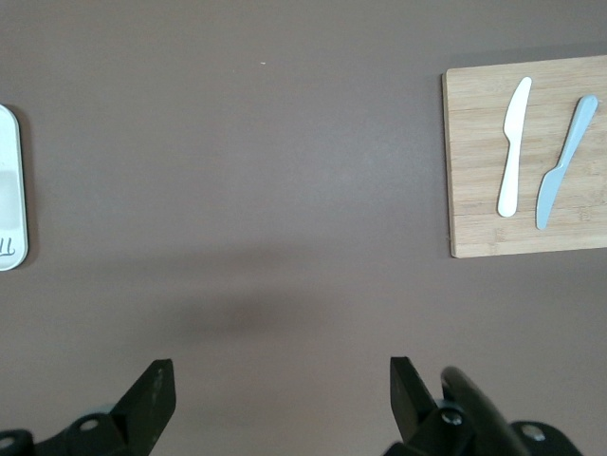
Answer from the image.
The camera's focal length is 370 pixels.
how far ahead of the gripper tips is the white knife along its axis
Approximately 30.6 centimeters.
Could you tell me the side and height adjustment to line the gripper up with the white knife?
Right: 27.4 centimeters, up: 12.6 centimeters.
